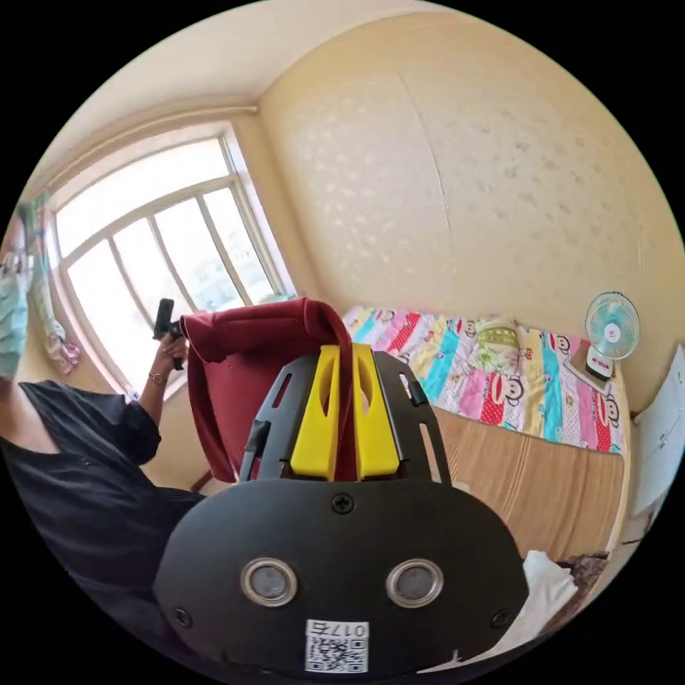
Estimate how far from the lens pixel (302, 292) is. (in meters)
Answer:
about 2.14 m
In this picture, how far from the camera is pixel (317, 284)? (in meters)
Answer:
about 2.27 m
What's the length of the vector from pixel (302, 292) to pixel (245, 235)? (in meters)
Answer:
about 0.89 m
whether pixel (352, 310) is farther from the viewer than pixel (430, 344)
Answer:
yes
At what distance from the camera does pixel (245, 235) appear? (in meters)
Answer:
about 1.80 m
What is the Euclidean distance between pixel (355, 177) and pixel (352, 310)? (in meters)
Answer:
about 1.29 m
